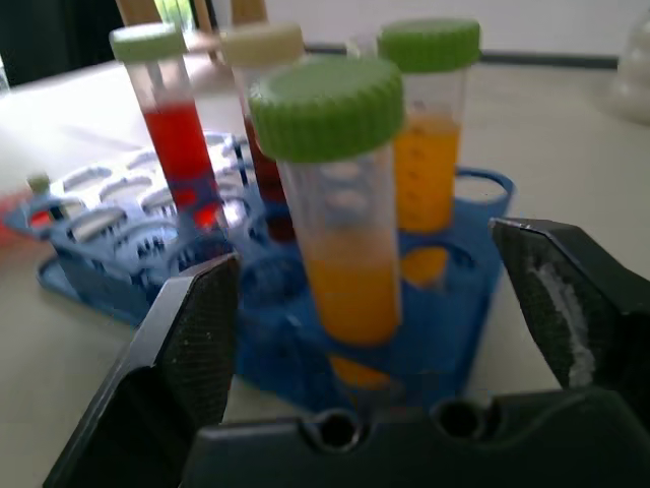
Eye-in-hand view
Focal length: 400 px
At which pixel can you see a green cap, and how far away, in cm? Not visible? Then just say 'skip'.
(327,110), 7.9 cm
Camera distance of the point at (556,277), in cm?
7.5 cm
please estimate depth for the point at (133,216)
I need it in cm.
19.7 cm
